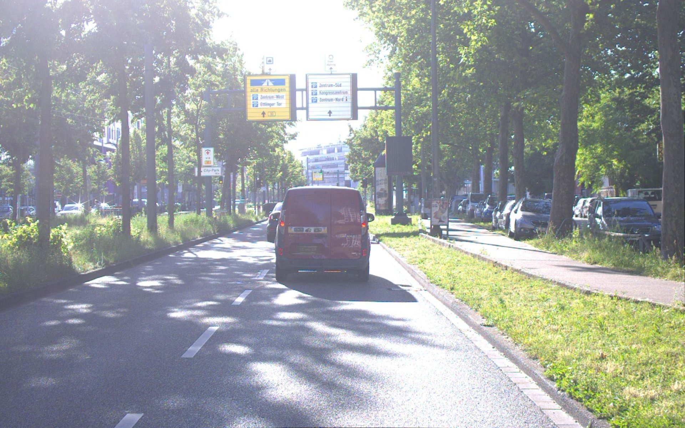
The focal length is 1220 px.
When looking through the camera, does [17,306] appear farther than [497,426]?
Yes

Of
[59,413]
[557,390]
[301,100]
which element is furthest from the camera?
[301,100]

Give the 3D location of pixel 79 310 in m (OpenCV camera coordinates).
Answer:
(-3.62, 1.39, 16.95)

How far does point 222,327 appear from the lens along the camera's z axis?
48.3 feet

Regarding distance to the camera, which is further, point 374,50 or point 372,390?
point 374,50

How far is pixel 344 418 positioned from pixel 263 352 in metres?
3.71

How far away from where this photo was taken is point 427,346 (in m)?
12.7

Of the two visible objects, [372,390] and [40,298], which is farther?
[40,298]

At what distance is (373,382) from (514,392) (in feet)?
3.91

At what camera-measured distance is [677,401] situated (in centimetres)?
823

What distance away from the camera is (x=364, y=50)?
59689 millimetres

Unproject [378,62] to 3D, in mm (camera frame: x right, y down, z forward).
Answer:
(2207, -8455, 70687)

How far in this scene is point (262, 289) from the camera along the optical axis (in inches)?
821

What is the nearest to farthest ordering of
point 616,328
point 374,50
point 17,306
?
point 616,328 < point 17,306 < point 374,50

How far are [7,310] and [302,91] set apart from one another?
43.9 meters

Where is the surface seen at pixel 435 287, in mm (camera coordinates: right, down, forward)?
(1676, 1370, 21629)

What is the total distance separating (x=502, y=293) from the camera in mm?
17164

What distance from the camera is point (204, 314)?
16.2 m

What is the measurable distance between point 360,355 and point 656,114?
56.1 m

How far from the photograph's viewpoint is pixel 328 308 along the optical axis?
1709 cm

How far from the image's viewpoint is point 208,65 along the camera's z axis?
5435cm

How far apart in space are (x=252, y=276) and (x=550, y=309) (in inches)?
394

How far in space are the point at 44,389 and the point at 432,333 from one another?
545 centimetres
